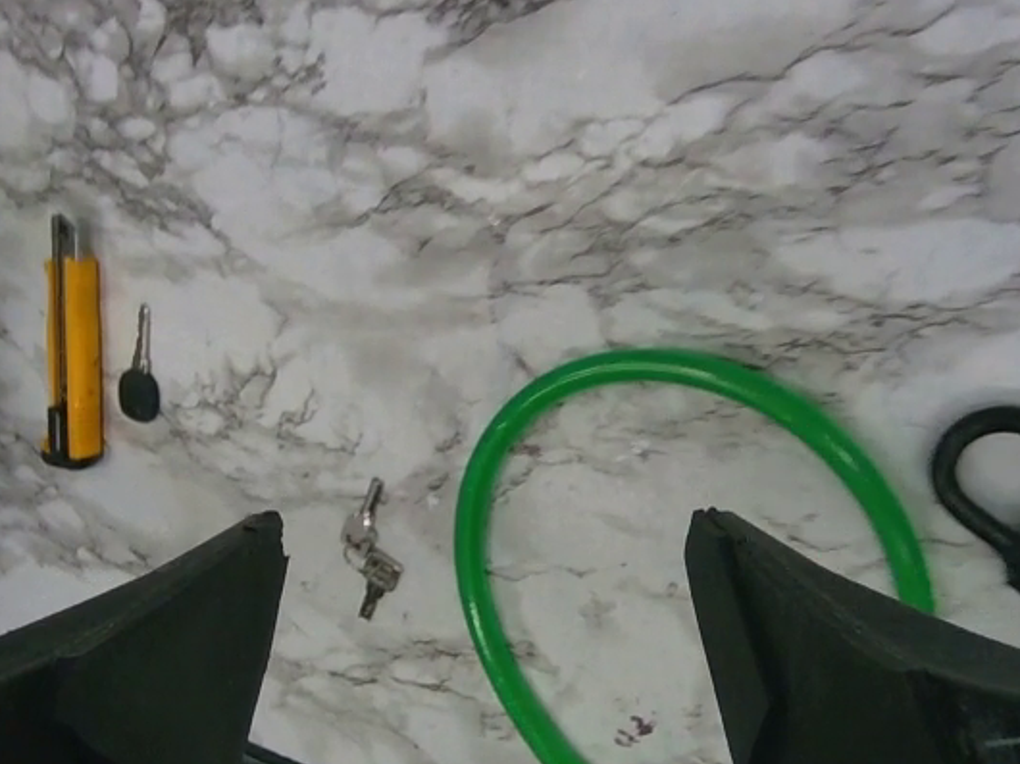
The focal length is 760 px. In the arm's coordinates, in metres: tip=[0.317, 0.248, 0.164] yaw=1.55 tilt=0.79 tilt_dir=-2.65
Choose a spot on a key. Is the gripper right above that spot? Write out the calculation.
Key: at (364, 545)
Going straight down, the gripper lands at: (683, 410)
Error right in the image ≈ -0.151 m
Error up in the image ≈ -0.075 m
Image right, in the arm's axes = (cos(yaw), sin(yaw)) = (cos(1.55), sin(1.55)) = (0.021, 1.000)
Image up, in the arm's axes = (-sin(yaw), cos(yaw)) = (-1.000, 0.021)
Move = error right * image right + error up * image up = -0.151 * (0.021, 1.000) + (-0.075) * (-1.000, 0.021) = (0.072, -0.153) m
Target = tip + move = (0.317, 0.248) + (0.072, -0.153) = (0.389, 0.095) m
Distance to move = sqrt(0.072^2 + (-0.153)^2) = 0.169 m
Lined up (within 0.02 m)? 0.169 >= 0.02, so no
